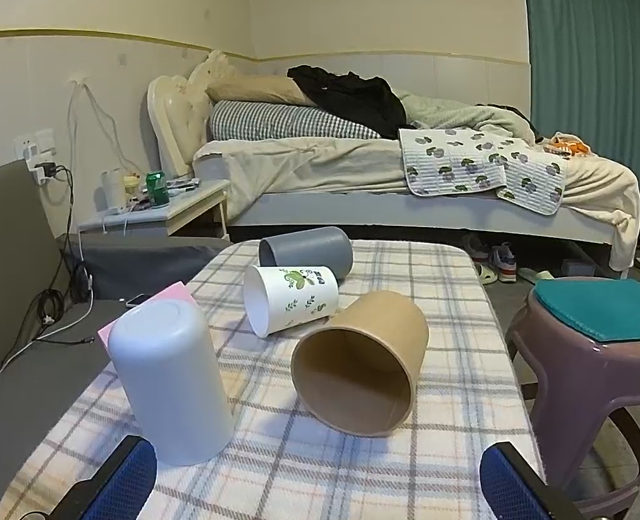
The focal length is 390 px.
(1) Farther one, the dark grey cup at pixel (307, 253) or the bed at pixel (415, 183)? Answer in a sentence.
Solution: Of the dark grey cup at pixel (307, 253) and the bed at pixel (415, 183), the more remote from the camera is the bed.
(2) Could you estimate how far the teal cushion at pixel (611, 334) is from the camera, in millimetres? Answer in a sentence.
Solution: The distance from the camera to the teal cushion at pixel (611, 334) is 422 millimeters.
(3) What's the spatial distance between the brown paper cup at pixel (360, 370) and the point at (78, 123), in millimetres? Answer in a sentence.
Solution: A string stretched from the brown paper cup at pixel (360, 370) to the point at (78, 123) would measure 1331 millimeters.
(4) Distance from the dark grey cup at pixel (307, 253) to the pale grey-blue cup at pixel (168, 379), in millimetres? Reply in plain English.
Solution: Straight-line distance, the pale grey-blue cup at pixel (168, 379) to the dark grey cup at pixel (307, 253): 264 millimeters.
